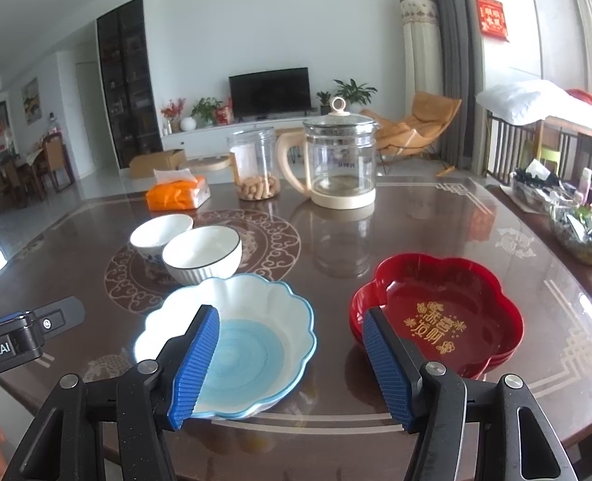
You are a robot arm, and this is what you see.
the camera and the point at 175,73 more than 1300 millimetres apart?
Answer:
Yep.
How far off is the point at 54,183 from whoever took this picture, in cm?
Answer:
Maybe 310.4 centimetres.
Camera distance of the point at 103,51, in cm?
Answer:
The point at 103,51 sits about 240.4 centimetres away.
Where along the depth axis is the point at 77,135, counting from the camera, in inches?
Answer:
Somewhere near 130.5 inches.
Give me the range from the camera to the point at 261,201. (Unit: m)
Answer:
0.642 metres or so.
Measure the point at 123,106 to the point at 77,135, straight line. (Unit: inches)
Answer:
Looks like 54.9 inches.
